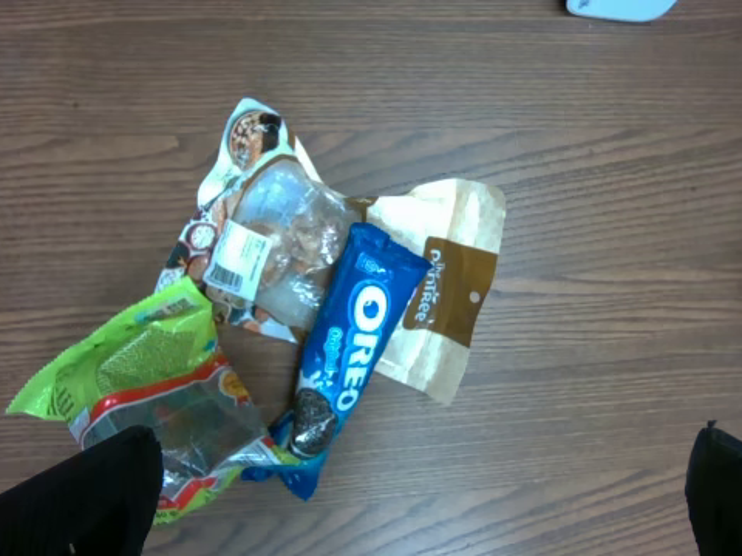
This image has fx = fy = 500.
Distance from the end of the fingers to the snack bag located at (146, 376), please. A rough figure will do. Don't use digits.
Twenty-seven centimetres.

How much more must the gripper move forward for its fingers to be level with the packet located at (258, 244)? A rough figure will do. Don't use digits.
Twenty-four centimetres.

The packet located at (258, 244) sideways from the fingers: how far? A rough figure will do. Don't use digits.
Eleven centimetres to the left.

